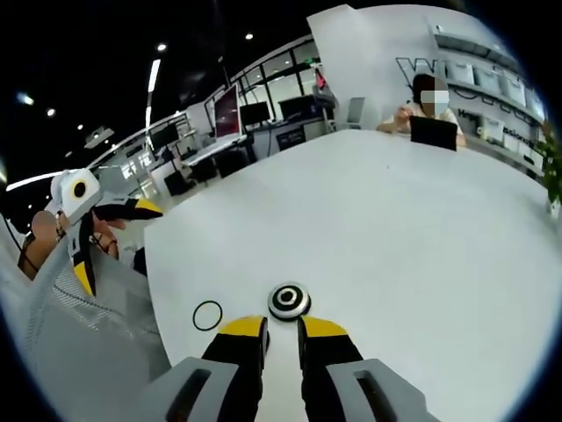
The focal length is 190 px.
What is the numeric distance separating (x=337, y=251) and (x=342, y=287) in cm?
5.7

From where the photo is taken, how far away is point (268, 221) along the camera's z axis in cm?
33.9

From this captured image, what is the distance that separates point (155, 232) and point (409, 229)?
1.901ft

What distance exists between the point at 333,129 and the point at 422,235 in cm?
238.2

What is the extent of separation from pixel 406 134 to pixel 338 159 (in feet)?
1.859

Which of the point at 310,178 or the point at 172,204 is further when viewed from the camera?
the point at 172,204

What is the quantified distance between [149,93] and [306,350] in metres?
4.394

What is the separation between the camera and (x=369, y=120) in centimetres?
182.2

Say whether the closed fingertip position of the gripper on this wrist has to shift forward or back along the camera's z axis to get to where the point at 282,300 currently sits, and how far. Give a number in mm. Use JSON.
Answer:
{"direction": "forward", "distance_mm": 51}

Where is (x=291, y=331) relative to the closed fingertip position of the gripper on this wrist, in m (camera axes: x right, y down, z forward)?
(0.004, 0.044, 0.038)

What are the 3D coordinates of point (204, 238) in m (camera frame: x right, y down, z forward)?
(-0.153, 0.026, 0.339)

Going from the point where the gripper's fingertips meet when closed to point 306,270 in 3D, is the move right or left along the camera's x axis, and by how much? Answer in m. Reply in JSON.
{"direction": "right", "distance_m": 0.026}

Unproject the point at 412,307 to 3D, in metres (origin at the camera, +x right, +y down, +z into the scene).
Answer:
(0.134, 0.085, 0.144)

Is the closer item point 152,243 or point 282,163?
point 152,243

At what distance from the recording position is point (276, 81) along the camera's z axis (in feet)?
9.713

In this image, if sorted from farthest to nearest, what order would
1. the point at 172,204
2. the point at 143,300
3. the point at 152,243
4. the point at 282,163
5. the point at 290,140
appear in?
1. the point at 172,204
2. the point at 290,140
3. the point at 282,163
4. the point at 152,243
5. the point at 143,300

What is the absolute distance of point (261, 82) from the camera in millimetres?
3112

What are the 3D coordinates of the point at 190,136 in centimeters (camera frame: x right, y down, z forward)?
(-211.1, -203.9, 355.9)

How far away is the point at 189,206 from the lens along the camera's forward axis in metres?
0.514

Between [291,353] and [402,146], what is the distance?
0.770 m

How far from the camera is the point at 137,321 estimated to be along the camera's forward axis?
188 millimetres

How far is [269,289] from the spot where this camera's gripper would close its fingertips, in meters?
0.092

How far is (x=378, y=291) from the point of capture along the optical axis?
174 millimetres

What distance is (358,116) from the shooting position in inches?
69.08

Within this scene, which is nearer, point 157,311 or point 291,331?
point 291,331

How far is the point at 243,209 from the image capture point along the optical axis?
0.401 meters

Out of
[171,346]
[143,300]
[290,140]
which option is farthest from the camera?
[290,140]
